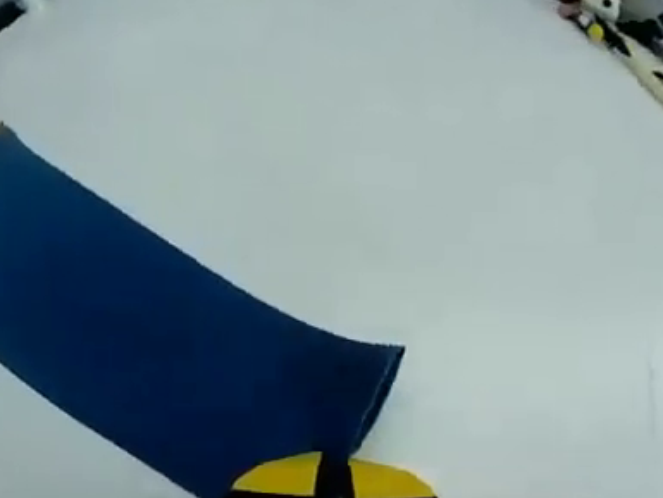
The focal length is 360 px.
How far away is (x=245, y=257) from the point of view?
0.19 m

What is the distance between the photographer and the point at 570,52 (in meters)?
0.41

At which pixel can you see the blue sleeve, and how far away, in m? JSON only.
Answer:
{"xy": [152, 333], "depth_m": 0.153}

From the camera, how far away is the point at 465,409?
15.2cm

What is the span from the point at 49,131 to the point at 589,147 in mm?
504

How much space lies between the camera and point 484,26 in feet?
1.31

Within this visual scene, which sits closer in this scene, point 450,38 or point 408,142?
point 408,142

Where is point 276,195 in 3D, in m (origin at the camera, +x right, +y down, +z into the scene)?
(-0.032, -0.032, 0.212)

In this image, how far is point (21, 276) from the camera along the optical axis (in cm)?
15.9

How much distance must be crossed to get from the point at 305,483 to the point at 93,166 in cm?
25.6

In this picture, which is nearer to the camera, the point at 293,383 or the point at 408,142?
the point at 293,383

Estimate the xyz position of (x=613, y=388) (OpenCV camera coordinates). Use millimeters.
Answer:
(171, 77, 158)

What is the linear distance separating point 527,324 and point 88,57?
0.52 meters

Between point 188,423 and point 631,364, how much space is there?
0.26 metres

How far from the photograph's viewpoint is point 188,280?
170 mm

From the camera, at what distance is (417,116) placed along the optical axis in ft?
0.86

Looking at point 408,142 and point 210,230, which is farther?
point 408,142

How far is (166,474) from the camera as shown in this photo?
0.413ft
